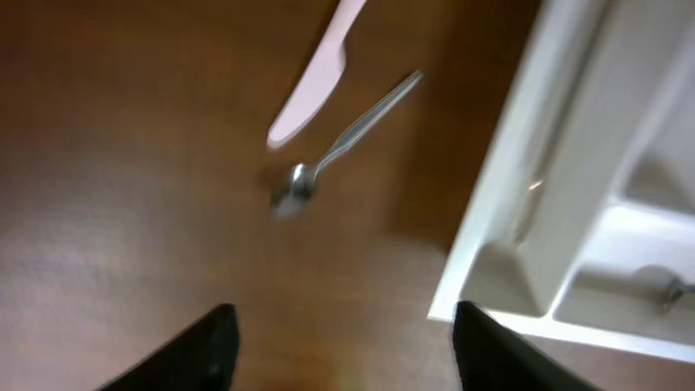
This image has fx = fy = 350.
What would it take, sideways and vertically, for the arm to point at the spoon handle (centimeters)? 0.3 centimetres right and 0.0 centimetres up
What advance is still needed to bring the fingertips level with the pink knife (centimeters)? about 18.0 centimetres
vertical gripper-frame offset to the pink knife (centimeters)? 3.8 centimetres up
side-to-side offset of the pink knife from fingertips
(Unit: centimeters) 2.0 centimetres left
